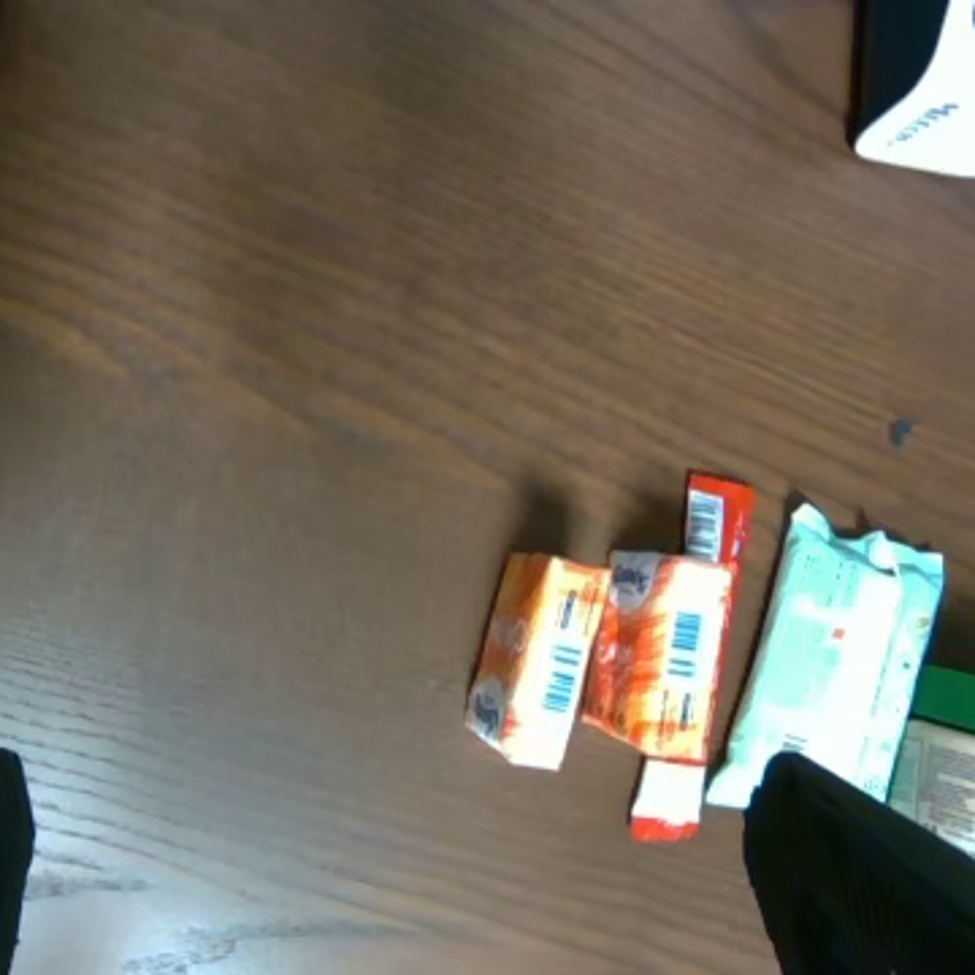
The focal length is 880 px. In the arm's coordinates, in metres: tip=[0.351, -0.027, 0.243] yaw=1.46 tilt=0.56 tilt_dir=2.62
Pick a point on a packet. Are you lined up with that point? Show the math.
Packet: pixel (529, 675)
Spot straight below the gripper: (219, 607)
Gap right in the picture: about 0.105 m
Gap up in the picture: about -0.021 m
Picture right, in the arm's axes = (cos(yaw), sin(yaw)) = (cos(1.46), sin(1.46)) = (0.111, 0.994)
Picture up, in the arm's axes = (-sin(yaw), cos(yaw)) = (-0.994, 0.111)
Move = gap right * picture right + gap up * picture up = 0.105 * (0.111, 0.994) + (-0.021) * (-0.994, 0.111) = (0.033, 0.102) m
New position = tip + move = (0.351, -0.027) + (0.033, 0.102) = (0.384, 0.075) m
Length of the move = sqrt(0.033^2 + 0.102^2) = 0.107 m
Lined up (within 0.02 m)? 0.107 >= 0.02, so no
